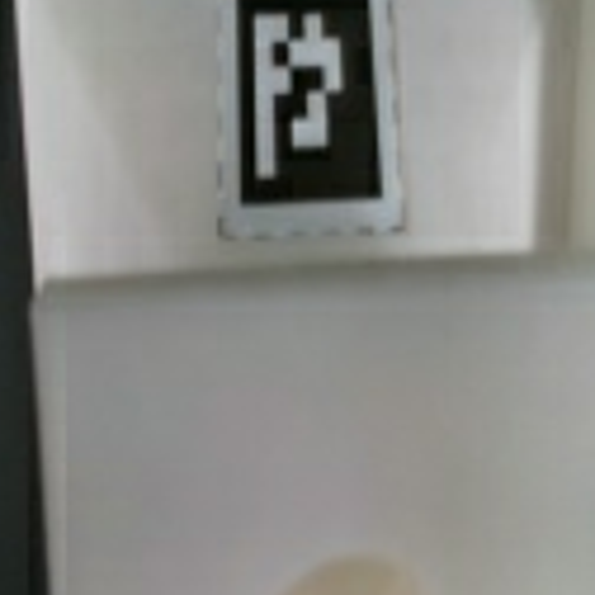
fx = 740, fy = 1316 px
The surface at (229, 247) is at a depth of 10.8cm.
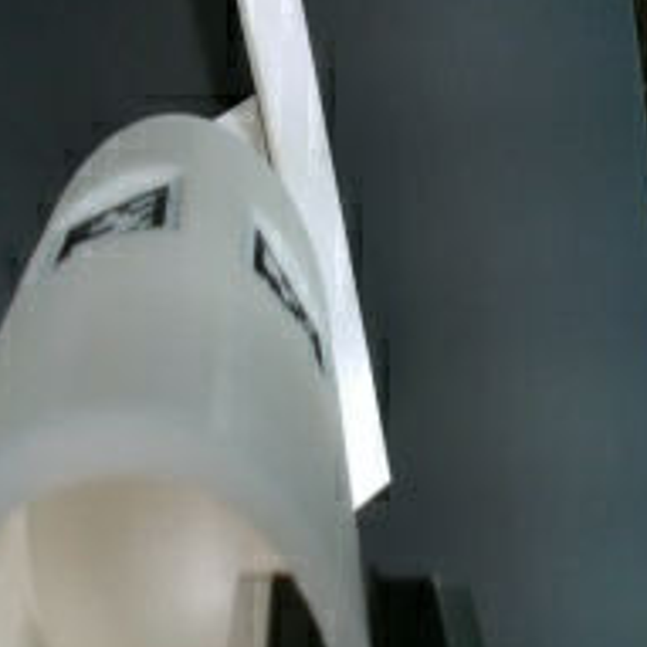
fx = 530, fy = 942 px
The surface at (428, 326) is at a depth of 26.0cm.
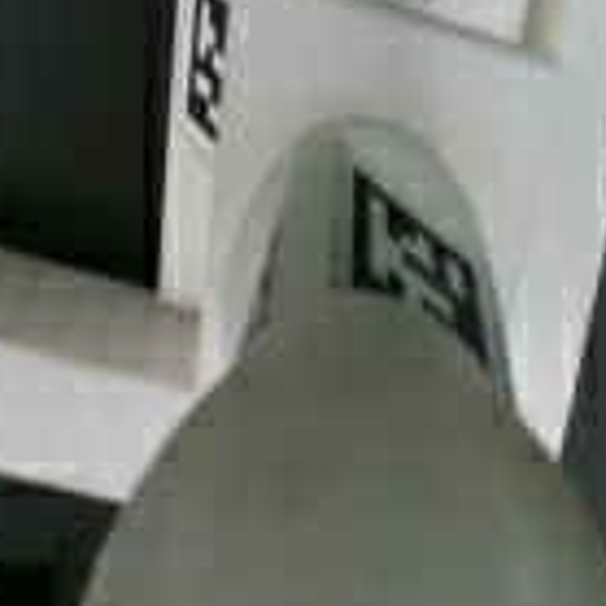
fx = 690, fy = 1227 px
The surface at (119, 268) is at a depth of 19.2cm.
